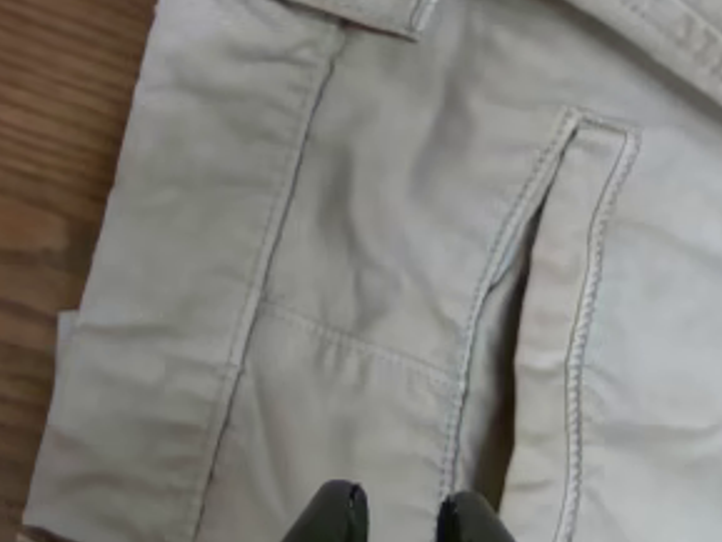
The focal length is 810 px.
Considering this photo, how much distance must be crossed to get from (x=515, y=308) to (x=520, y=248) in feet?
0.046

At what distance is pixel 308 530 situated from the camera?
0.080 m

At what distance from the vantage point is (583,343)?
17.8cm

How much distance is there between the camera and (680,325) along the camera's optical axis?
0.592 feet

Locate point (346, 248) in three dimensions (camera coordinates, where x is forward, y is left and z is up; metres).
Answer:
(0.182, 0.003, 0.005)

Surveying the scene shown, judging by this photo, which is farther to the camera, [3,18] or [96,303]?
[3,18]

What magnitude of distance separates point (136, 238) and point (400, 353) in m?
0.064

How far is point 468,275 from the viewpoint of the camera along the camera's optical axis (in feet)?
0.602

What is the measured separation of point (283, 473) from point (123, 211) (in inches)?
2.64

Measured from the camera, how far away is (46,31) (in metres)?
0.219

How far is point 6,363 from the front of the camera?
21.1 cm

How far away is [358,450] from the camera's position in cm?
17.7

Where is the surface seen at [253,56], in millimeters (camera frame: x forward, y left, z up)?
(173, 23, 46)

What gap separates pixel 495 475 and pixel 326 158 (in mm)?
80

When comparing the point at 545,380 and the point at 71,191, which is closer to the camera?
the point at 545,380

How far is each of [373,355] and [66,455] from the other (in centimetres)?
6.8

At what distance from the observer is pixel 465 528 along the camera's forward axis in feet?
0.264

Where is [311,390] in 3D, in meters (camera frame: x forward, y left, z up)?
(0.179, 0.011, -0.026)

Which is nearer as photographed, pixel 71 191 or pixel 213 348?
pixel 213 348

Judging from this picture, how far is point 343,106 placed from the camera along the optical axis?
0.582ft
